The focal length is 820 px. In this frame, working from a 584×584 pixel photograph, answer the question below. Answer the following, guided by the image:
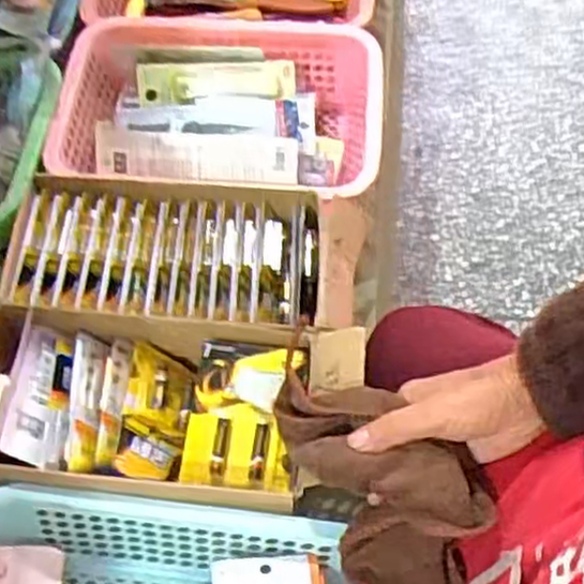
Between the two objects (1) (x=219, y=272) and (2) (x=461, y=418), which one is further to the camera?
(1) (x=219, y=272)

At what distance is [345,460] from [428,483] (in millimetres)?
53

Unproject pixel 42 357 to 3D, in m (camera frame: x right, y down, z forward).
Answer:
(-0.199, 0.053, 0.659)

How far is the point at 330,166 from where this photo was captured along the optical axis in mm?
801

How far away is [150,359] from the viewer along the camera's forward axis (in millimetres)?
669

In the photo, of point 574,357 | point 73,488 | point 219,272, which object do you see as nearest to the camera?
point 574,357

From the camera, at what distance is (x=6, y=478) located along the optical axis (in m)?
0.578

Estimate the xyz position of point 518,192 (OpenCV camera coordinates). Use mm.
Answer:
(378, -166, 1363)

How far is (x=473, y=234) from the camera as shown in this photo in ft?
4.315

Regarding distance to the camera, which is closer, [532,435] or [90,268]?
[532,435]

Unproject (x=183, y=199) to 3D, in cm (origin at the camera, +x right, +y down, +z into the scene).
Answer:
(-9.3, -7.9, 72.1)

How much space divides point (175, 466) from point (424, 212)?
2.655 feet

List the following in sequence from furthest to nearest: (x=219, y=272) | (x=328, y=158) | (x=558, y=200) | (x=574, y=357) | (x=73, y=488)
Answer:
(x=558, y=200) → (x=328, y=158) → (x=219, y=272) → (x=73, y=488) → (x=574, y=357)

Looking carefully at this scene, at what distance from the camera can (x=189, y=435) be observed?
633mm

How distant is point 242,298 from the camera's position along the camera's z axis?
691 millimetres

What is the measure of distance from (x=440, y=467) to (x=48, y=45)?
22.75 inches

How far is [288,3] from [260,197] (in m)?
0.331

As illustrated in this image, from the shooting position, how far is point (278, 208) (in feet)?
2.384

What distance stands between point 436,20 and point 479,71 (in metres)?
0.142

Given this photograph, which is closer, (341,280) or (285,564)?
(285,564)

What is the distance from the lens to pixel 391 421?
50.8 centimetres

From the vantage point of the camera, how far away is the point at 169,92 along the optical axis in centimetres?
84.2

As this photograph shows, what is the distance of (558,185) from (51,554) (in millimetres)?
1058
